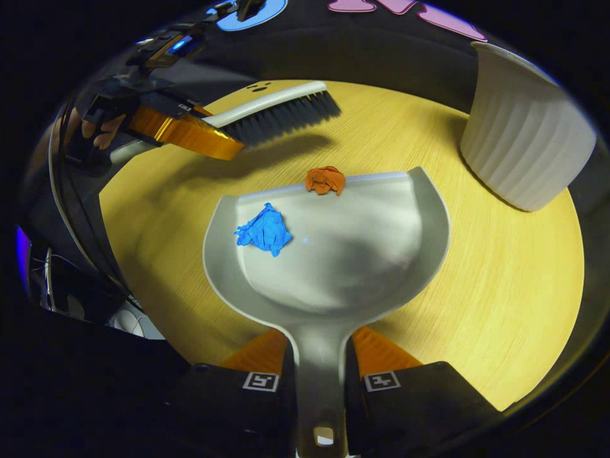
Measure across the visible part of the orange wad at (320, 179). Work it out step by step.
True size ≈ 3.7 cm
Edge pixels: (304, 179), (345, 181)
Size in the image = √((345 − 304)² + (181 − 179)²) = 41 px
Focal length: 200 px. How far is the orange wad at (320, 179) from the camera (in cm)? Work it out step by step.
Distance = focal length × true size ÷ size in the image = 200 × 3.7 ÷ 41 = 18.0 cm
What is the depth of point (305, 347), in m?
0.094
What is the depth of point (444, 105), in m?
0.318
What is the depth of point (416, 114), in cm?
29.7
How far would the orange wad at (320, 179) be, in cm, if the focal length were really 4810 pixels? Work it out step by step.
Distance = focal length × true size ÷ size in the image = 4810 × 3.7 ÷ 41 = 434.1 cm
